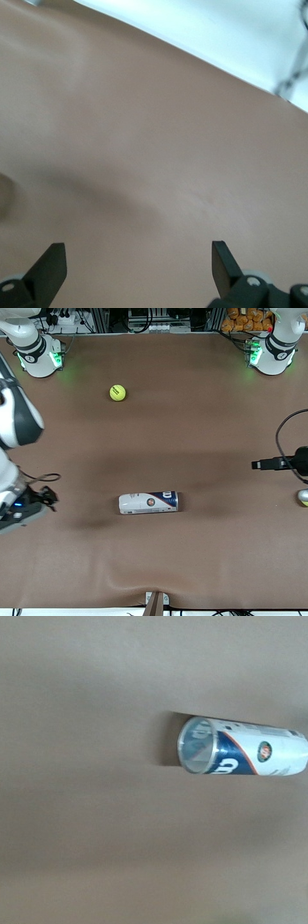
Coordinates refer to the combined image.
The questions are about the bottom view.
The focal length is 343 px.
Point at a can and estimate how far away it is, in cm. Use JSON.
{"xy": [244, 751], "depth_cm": 45.6}
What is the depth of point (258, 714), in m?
0.539
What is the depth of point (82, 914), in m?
0.534
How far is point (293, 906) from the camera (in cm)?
88.8
